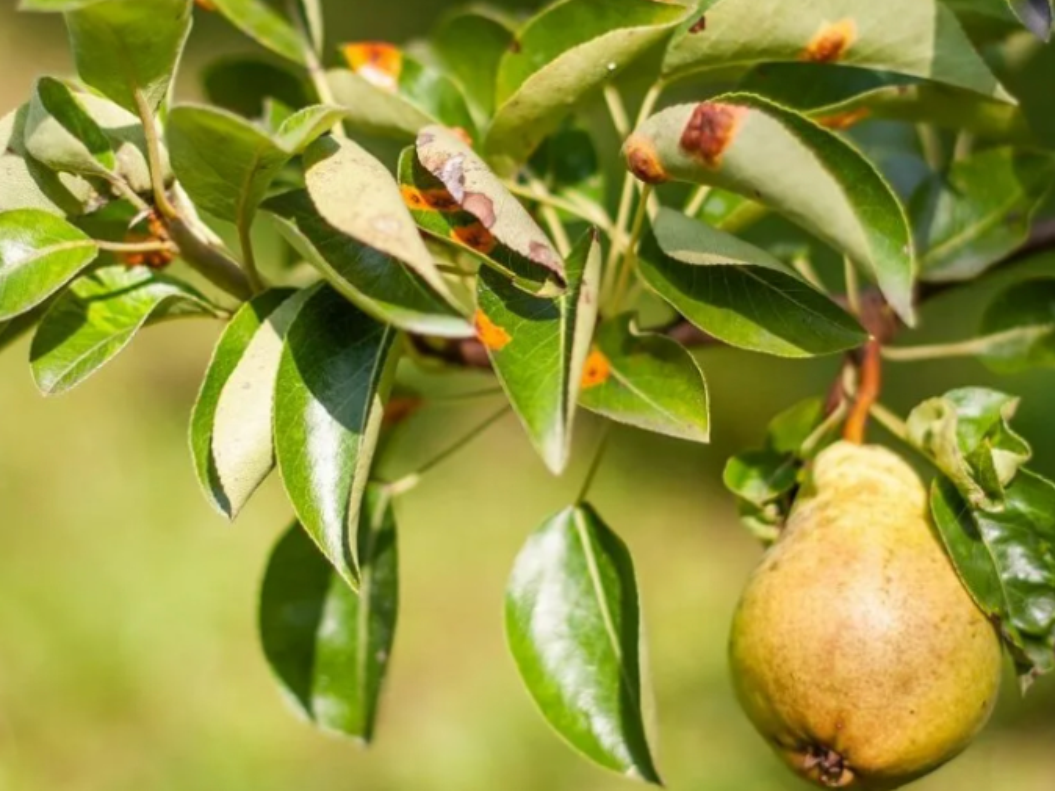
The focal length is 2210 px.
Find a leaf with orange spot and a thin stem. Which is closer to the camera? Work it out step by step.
Leaf with orange spot: pixel (802, 185), depth ≈ 49.4 cm
Thin stem: pixel (631, 251), depth ≈ 57.3 cm
Depths: 49.4 < 57.3
Answer: leaf with orange spot
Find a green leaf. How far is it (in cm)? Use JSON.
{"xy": [332, 417], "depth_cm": 52.4}
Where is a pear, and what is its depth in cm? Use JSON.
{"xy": [861, 632], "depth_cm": 54.7}
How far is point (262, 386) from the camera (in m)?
0.533
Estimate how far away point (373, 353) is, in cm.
53.2
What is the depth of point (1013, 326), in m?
0.667
